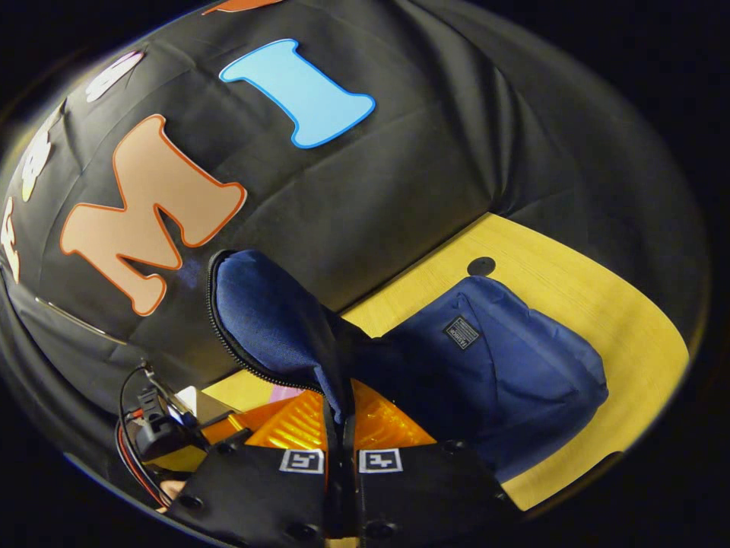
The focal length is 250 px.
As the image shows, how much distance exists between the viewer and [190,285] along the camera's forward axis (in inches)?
13.78

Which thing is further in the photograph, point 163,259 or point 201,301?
point 201,301

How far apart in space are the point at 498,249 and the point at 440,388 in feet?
0.976

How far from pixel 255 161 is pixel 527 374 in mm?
452

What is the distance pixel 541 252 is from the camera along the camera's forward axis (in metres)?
0.324

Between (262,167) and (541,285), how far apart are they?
449 millimetres

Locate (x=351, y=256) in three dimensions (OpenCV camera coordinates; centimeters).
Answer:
(-2.3, -3.6, 42.6)

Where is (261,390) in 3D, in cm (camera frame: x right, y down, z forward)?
(-23.8, 31.0, 46.8)

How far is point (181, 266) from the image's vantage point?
323 mm

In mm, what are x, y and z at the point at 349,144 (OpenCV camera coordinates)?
(-19, -217, 311)

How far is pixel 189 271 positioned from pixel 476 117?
58.5 centimetres

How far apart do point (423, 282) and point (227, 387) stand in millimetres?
598

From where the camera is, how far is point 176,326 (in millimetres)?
383

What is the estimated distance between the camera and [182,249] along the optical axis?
1.016 ft

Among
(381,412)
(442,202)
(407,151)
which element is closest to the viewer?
(381,412)

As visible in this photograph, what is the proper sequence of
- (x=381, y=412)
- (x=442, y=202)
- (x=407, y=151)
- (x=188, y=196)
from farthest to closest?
(x=442, y=202) > (x=407, y=151) > (x=188, y=196) > (x=381, y=412)

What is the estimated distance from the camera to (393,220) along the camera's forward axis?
0.408m

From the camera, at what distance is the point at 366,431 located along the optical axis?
3.26 inches

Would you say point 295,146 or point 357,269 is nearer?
point 295,146

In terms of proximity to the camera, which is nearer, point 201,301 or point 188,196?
point 188,196

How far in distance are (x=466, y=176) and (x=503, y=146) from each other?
11.1cm

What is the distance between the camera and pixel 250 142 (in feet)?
0.880

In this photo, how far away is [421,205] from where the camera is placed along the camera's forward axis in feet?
1.327
